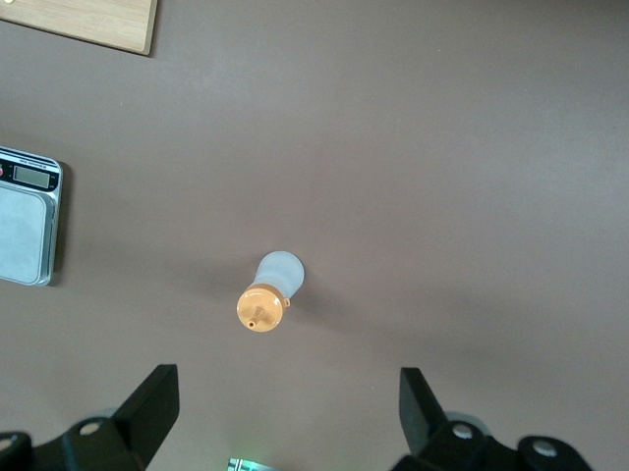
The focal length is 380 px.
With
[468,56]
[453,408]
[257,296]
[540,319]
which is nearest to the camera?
[257,296]

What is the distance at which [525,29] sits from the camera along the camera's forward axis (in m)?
0.50

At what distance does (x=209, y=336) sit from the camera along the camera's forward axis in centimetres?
61.6

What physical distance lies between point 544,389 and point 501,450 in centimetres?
60.5

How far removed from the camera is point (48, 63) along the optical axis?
55.2 centimetres

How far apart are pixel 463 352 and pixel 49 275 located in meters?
0.66

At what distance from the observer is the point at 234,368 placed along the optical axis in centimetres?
62.4

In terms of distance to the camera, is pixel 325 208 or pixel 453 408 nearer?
pixel 325 208

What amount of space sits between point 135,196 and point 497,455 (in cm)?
59.3

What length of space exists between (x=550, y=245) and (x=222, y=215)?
487 mm

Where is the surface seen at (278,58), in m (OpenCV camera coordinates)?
(-0.054, -0.250, 0.529)

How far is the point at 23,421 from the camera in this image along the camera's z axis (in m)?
0.67

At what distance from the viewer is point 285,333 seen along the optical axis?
0.61 m

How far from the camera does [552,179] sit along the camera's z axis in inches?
20.99

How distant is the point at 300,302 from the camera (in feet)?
1.95

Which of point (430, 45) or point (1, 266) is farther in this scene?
point (1, 266)

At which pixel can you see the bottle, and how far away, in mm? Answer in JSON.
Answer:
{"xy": [279, 276], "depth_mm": 492}

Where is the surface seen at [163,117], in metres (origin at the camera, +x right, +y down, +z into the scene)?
(-0.225, -0.176, 0.555)
